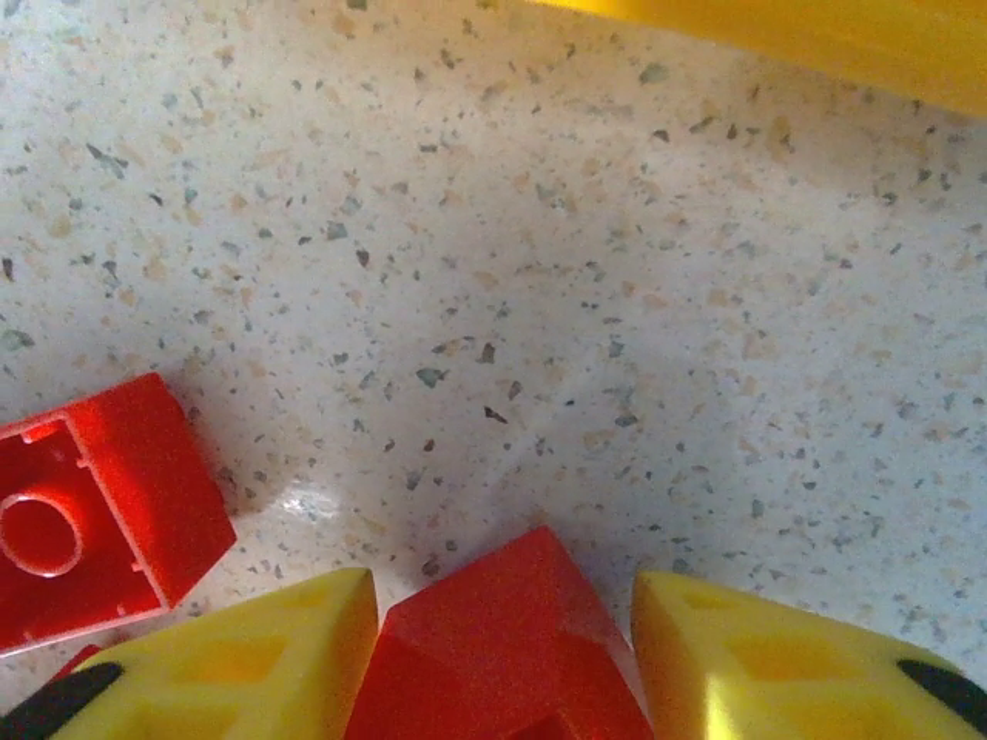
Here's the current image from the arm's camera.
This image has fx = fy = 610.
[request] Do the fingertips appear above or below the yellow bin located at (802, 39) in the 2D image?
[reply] below
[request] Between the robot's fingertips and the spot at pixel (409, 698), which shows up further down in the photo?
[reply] the spot at pixel (409, 698)
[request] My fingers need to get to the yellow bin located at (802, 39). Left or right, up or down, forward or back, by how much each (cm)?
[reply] 2.7 cm right, 7.6 cm up, 0.5 cm back
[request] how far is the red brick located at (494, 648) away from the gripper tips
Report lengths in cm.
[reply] 1.2 cm
